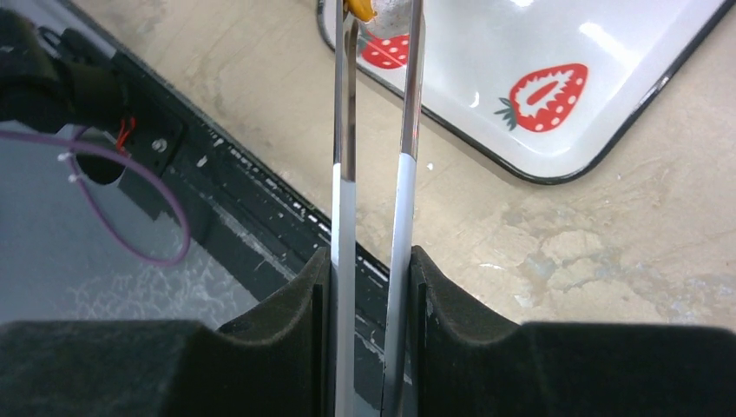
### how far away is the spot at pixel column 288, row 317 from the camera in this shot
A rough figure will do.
3 inches

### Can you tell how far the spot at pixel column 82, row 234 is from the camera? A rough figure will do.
18 inches

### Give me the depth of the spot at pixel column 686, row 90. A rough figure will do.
10 inches

